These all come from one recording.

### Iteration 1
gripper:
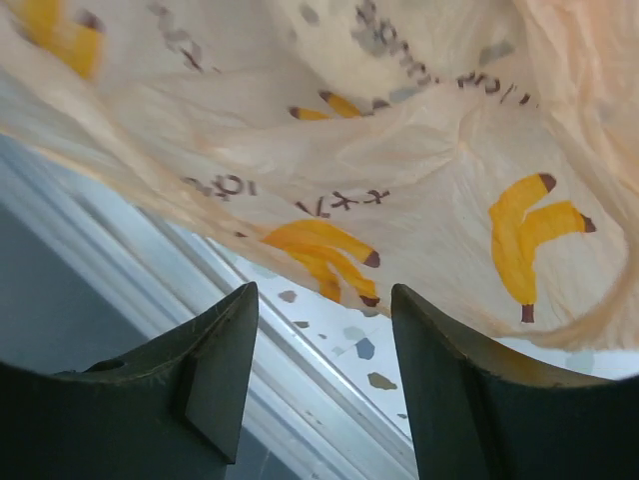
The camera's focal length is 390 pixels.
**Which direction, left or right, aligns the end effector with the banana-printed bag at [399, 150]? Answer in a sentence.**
Relative to the gripper, the banana-printed bag at [399, 150] is on the right.


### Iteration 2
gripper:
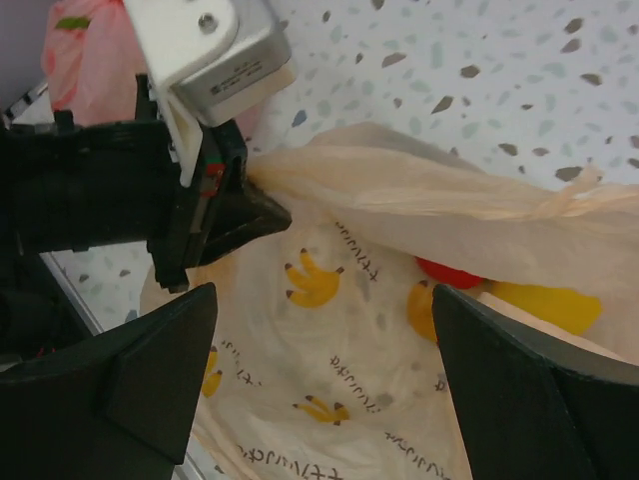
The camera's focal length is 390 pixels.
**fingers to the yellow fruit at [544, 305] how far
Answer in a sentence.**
The straight-line distance between the gripper tips and the yellow fruit at [544, 305] is 0.250 meters.


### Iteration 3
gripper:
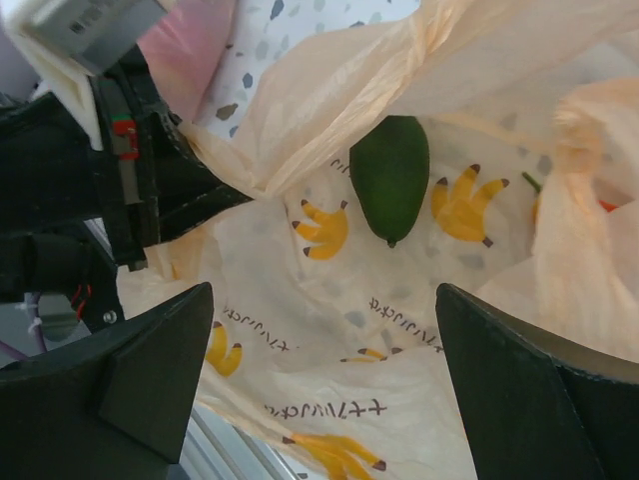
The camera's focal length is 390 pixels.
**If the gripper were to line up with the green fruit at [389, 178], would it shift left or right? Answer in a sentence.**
Measured against the claw, the green fruit at [389, 178] lies right.

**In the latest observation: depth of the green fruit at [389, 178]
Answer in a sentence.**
Seen from the camera, the green fruit at [389, 178] lies at a depth of 0.282 meters.


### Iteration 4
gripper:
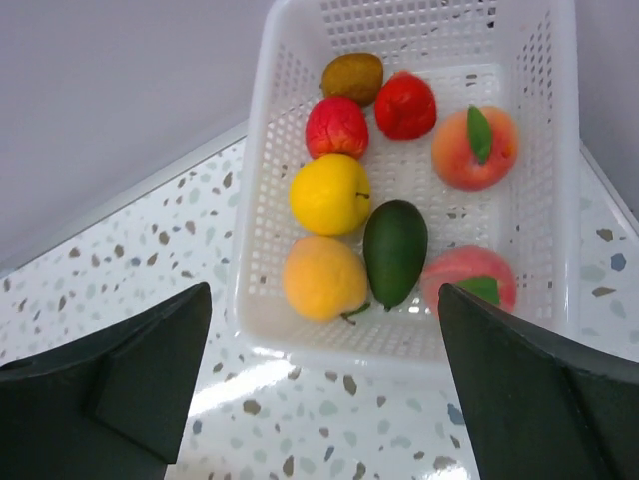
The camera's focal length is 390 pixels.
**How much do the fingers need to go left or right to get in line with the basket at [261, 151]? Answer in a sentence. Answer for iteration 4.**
With respect to the gripper tips, the lateral displacement of the basket at [261, 151] is 0.058 meters to the left.

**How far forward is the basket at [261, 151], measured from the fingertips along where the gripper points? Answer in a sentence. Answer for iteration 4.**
Ignoring sideways offset, the basket at [261, 151] is ahead of the fingertips along the approach axis by 0.213 meters.

